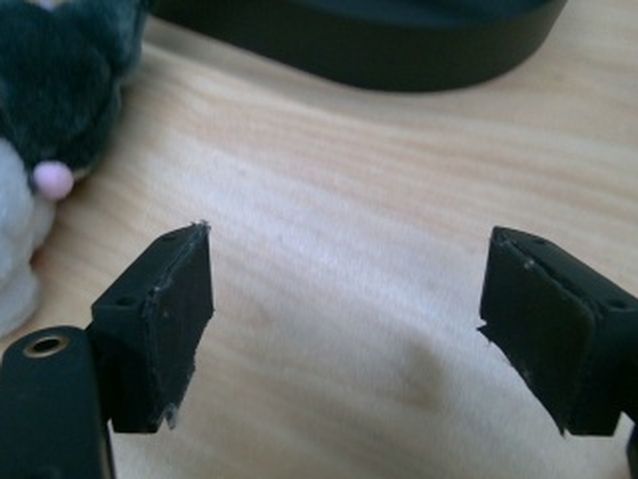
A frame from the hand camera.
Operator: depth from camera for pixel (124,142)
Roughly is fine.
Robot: Approx. 152 millimeters.
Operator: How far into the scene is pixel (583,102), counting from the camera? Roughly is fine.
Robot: Approx. 169 millimeters.
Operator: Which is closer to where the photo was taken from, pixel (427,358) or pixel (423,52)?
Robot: Pixel (427,358).
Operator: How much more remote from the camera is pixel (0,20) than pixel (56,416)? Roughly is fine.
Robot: Approx. 62 millimeters.
